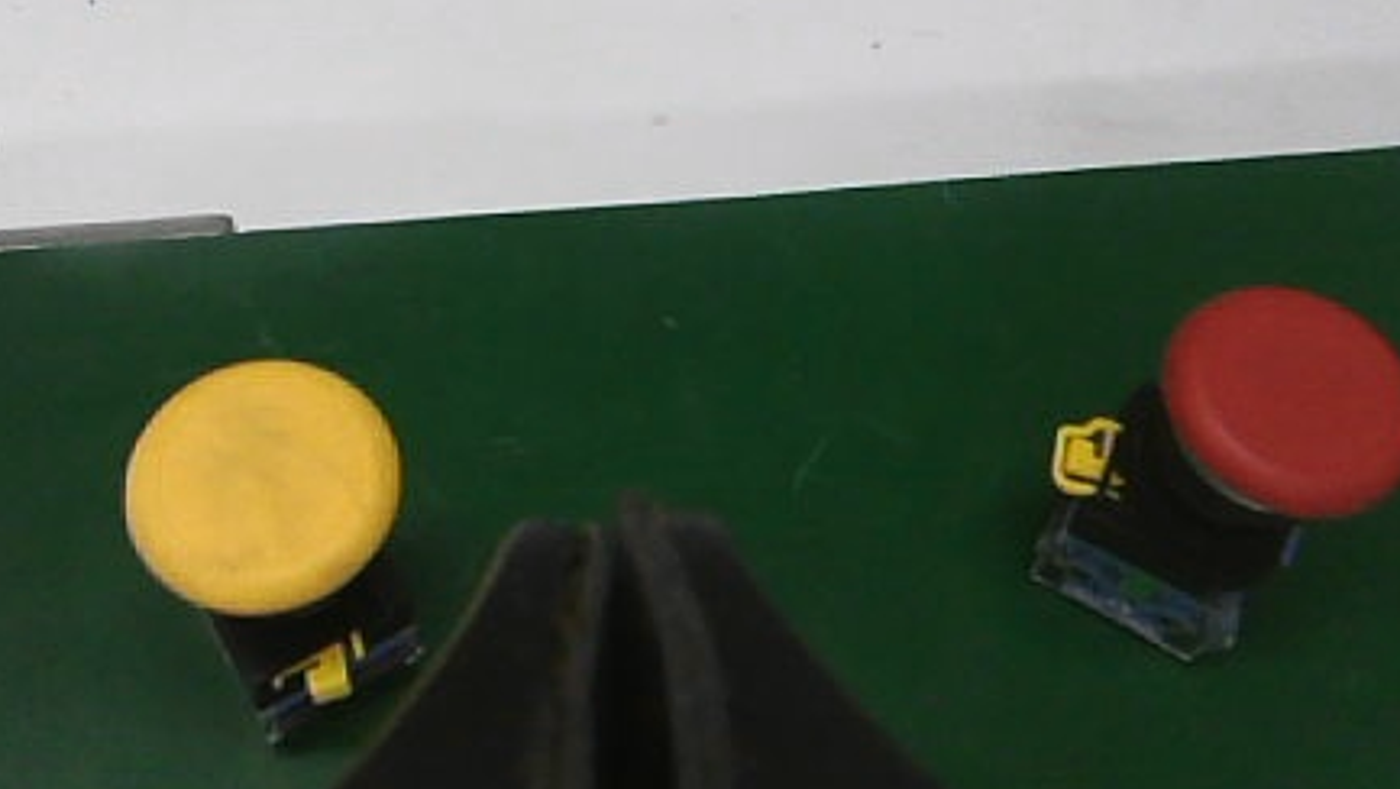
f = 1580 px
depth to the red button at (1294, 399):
26cm
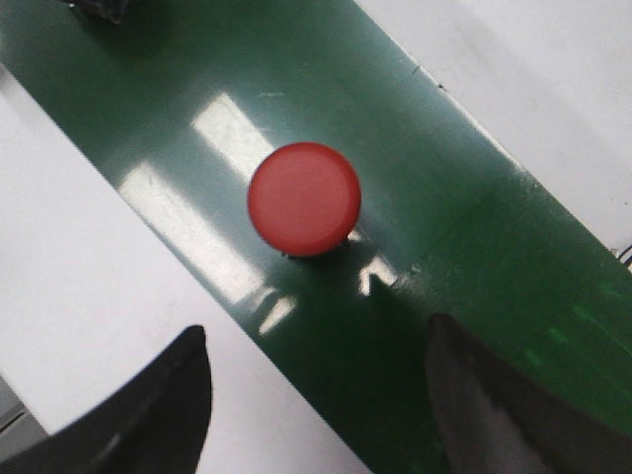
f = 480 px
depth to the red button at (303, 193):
15cm
